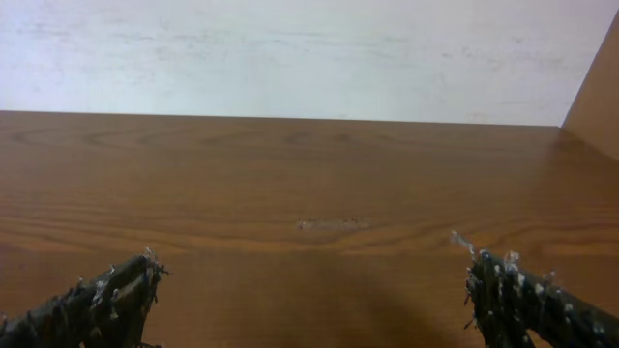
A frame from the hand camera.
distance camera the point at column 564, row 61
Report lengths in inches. 22.6in.
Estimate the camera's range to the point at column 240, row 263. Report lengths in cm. 30.8cm.
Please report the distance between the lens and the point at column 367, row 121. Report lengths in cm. 61.6cm.
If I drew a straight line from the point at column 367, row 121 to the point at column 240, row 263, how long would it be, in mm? 406mm.
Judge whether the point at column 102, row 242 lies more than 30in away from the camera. No.
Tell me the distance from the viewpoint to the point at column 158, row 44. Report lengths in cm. 53.5cm.
